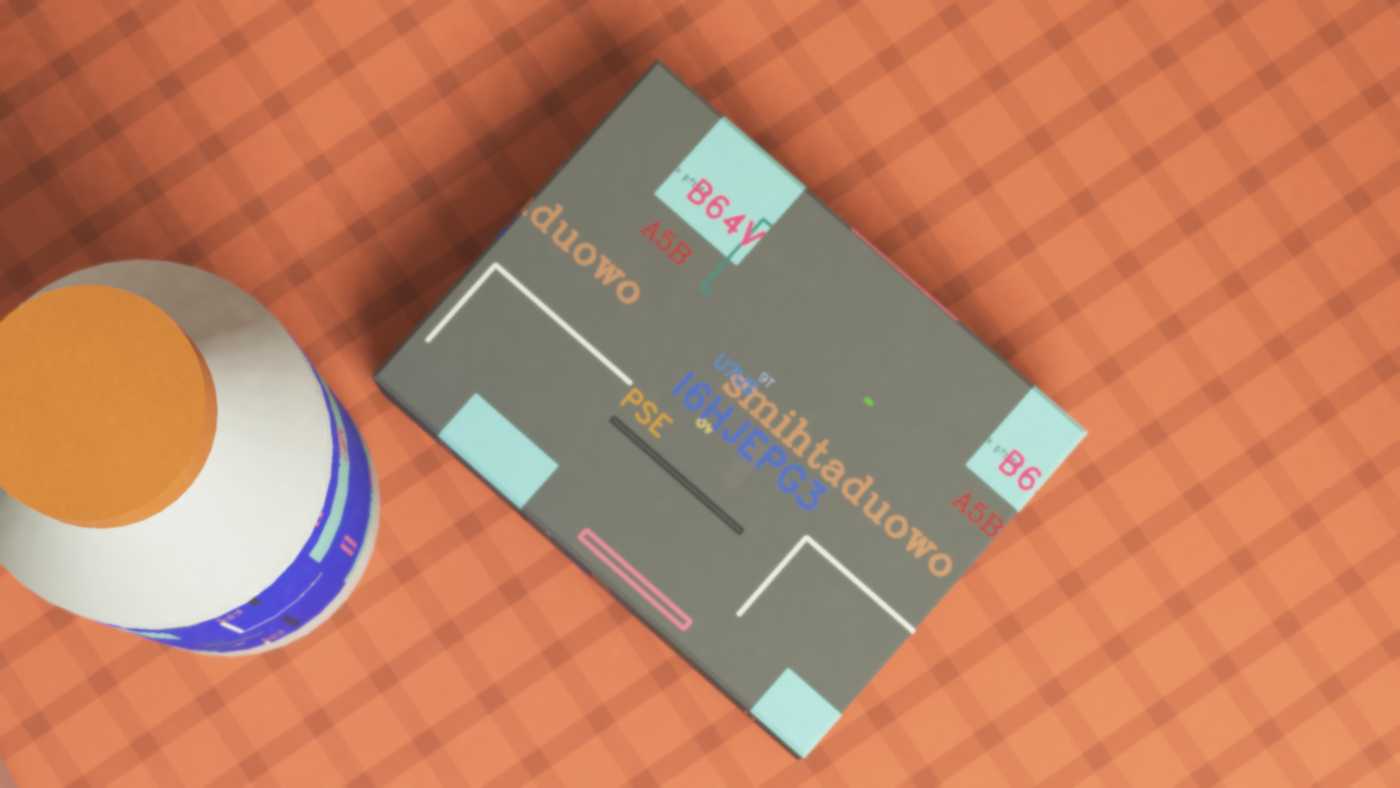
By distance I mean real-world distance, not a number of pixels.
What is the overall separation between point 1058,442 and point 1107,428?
0.101ft

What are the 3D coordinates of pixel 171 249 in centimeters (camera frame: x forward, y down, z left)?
(59.7, -2.5, 9.0)

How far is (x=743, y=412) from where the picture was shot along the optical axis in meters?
0.568

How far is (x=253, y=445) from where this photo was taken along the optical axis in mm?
470

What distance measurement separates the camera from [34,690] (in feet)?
1.930

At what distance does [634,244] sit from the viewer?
0.570 m

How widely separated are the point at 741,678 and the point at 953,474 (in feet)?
0.156

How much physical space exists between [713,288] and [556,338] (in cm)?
2.7

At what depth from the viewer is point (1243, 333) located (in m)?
0.598

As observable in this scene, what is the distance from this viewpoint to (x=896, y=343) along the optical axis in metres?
0.569

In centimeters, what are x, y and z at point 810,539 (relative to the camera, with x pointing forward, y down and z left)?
(56.5, 2.3, -1.8)

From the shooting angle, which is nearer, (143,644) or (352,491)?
(352,491)

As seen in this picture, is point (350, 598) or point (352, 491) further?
point (350, 598)

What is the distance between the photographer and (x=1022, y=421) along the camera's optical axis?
568mm

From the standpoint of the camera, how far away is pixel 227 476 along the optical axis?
1.527ft

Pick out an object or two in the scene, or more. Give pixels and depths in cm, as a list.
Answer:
- bottle (177, 462): 44.1 cm
